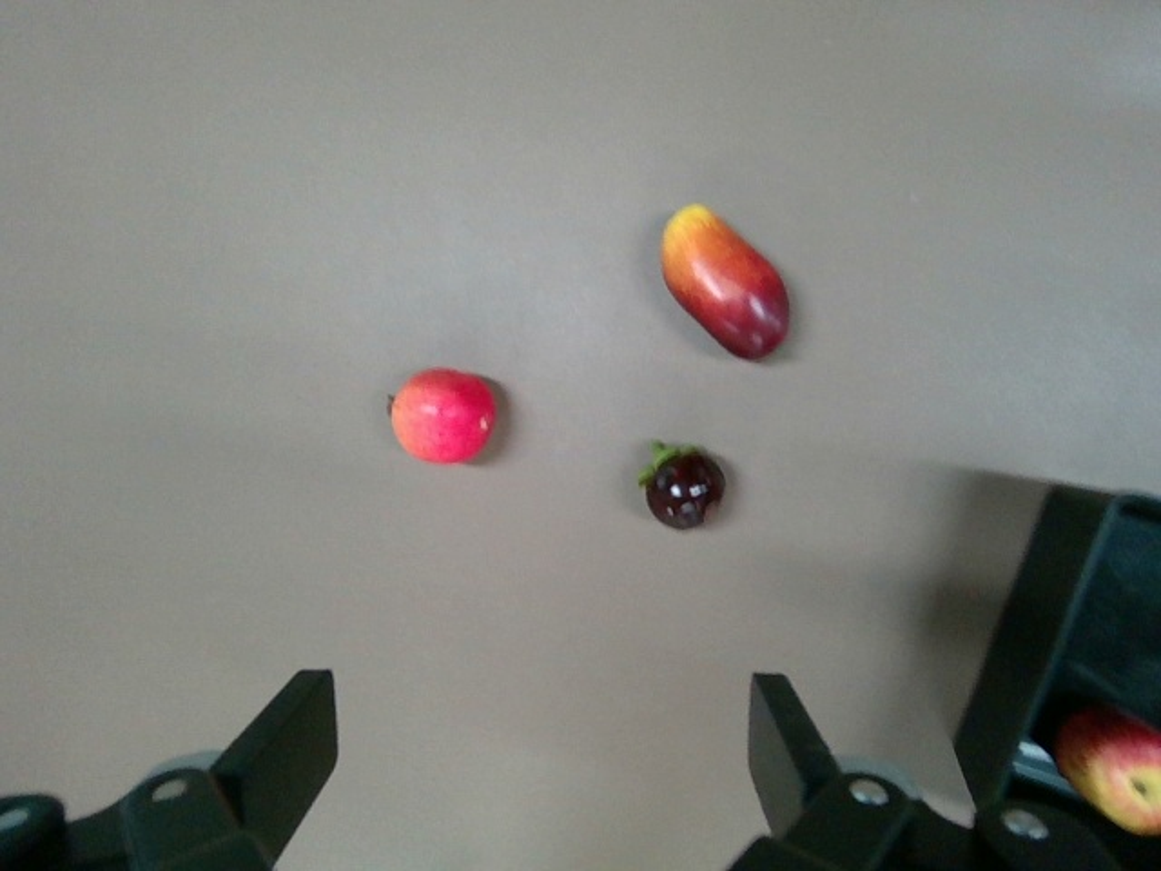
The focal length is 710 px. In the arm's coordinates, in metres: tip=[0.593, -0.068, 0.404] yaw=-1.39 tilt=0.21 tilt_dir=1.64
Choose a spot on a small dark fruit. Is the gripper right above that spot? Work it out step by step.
Small dark fruit: at (682, 481)
Where the gripper would land: (676, 496)
Offset right in the image ≈ 0.005 m
Offset up in the image ≈ 0.011 m
Image right, in the arm's axes = (cos(yaw), sin(yaw)) = (cos(-1.39), sin(-1.39)) = (0.180, -0.984)
Image up, in the arm's axes = (-sin(yaw), cos(yaw)) = (0.984, 0.180)
Move = offset right × image right + offset up × image up = 0.005 × (0.180, -0.984) + 0.011 × (0.984, 0.180) = (0.012, -0.003) m
New position = tip + move = (0.593, -0.068) + (0.012, -0.003) = (0.605, -0.071) m
Length of the move = √(0.012² + (-0.003)²) = 0.012 m
Lined up (within 0.02 m)? 0.012 < 0.02, so yes
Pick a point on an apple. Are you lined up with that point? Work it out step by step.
Apple: at (441, 412)
Where the gripper would land: (676, 496)
Offset right in the image ≈ -0.173 m
Offset up in the image ≈ 0.064 m
Image right, in the arm's axes = (cos(yaw), sin(yaw)) = (cos(-1.39), sin(-1.39)) = (0.180, -0.984)
Image up, in the arm's axes = (-sin(yaw), cos(yaw)) = (0.984, 0.180)
Move = offset right × image right + offset up × image up = -0.173 × (0.180, -0.984) + 0.064 × (0.984, 0.180) = (0.032, 0.182) m
New position = tip + move = (0.593, -0.068) + (0.032, 0.182) = (0.625, 0.114) m
Length of the move = √(0.032² + 0.182²) = 0.185 m
Lined up (within 0.02 m)? 0.185 ≥ 0.02, so no
